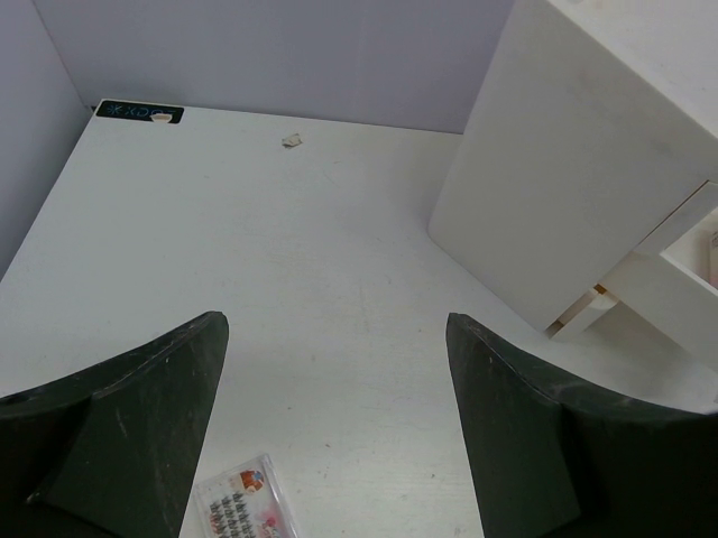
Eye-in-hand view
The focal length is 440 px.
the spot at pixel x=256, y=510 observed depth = 35.1 cm.
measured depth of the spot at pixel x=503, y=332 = 46.1 cm.
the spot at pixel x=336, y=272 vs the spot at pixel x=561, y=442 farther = The spot at pixel x=336, y=272.
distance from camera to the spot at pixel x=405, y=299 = 47.3 cm.
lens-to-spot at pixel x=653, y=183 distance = 29.7 cm.
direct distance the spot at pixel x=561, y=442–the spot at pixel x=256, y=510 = 34.5 cm.
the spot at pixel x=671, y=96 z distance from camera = 26.4 cm.
